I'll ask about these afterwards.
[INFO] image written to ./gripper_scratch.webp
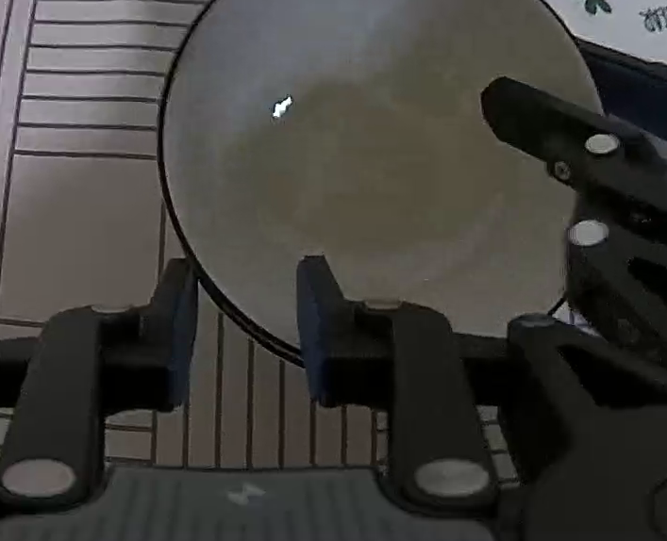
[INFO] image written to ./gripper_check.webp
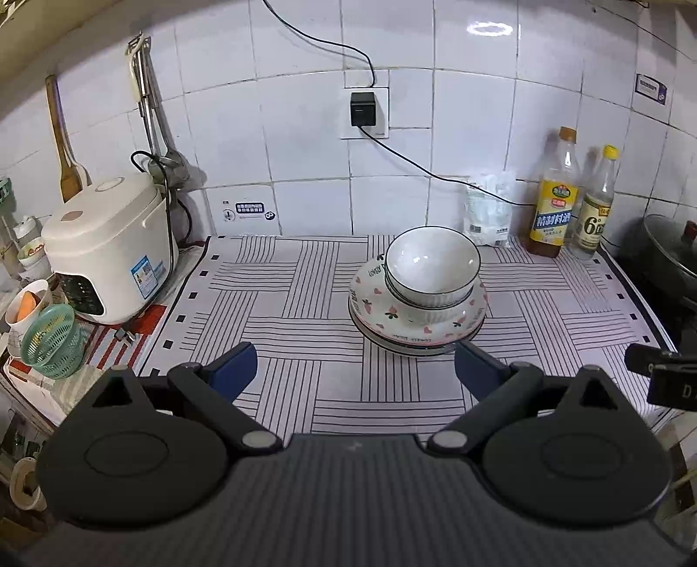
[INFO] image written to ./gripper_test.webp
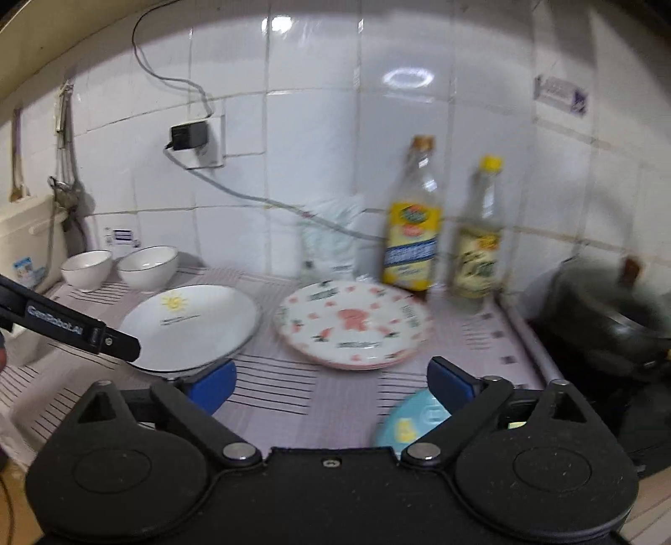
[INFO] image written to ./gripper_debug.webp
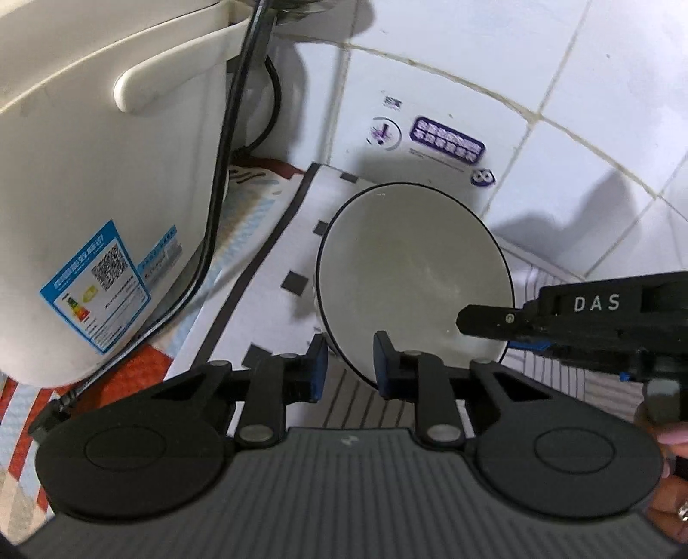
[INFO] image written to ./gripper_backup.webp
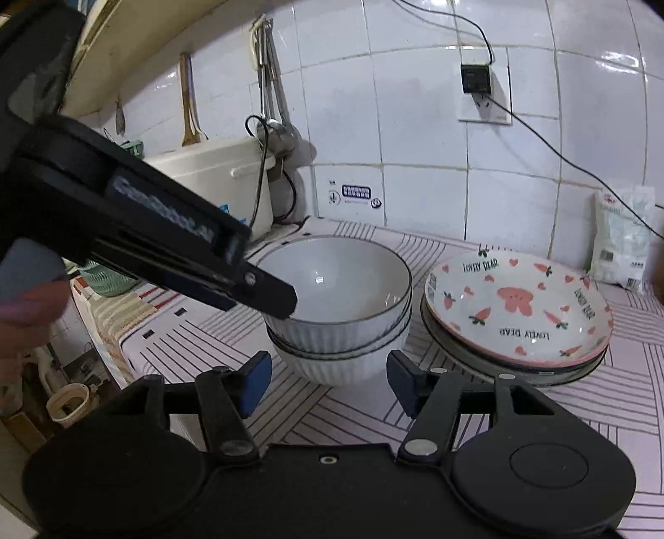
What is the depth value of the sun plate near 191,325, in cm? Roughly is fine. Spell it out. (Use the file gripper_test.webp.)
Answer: thirty-nine centimetres
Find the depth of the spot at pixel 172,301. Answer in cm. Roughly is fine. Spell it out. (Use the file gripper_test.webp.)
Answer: forty-three centimetres
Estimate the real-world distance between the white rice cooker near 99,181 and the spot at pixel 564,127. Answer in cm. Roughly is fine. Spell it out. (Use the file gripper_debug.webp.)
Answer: twenty-nine centimetres
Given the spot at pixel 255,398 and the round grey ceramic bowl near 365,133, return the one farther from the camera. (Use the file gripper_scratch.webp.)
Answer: the spot at pixel 255,398
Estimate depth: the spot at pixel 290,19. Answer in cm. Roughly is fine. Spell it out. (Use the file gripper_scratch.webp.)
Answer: sixteen centimetres
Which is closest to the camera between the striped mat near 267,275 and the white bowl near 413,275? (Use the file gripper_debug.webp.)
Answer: the white bowl
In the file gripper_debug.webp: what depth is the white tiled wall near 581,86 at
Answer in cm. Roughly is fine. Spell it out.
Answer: sixteen centimetres
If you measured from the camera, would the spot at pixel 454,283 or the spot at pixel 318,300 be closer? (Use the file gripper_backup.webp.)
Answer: the spot at pixel 318,300
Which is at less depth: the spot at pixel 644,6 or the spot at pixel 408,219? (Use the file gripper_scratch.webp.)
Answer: the spot at pixel 408,219
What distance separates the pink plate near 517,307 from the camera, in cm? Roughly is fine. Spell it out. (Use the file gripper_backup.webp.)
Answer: twenty-eight centimetres
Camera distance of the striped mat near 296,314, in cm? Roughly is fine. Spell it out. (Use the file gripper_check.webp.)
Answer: fifty centimetres
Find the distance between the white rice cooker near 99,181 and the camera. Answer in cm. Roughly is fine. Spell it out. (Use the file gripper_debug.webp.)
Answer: nine centimetres
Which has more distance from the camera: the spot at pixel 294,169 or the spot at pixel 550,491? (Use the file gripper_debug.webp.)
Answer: the spot at pixel 294,169
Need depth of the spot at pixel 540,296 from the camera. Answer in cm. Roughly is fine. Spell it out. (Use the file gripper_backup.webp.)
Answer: twenty-nine centimetres
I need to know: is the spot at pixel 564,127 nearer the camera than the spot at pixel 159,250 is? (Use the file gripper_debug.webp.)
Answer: no
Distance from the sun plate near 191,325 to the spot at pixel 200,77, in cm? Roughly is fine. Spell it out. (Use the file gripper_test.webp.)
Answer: forty-three centimetres
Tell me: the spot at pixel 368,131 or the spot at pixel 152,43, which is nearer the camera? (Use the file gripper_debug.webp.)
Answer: the spot at pixel 152,43
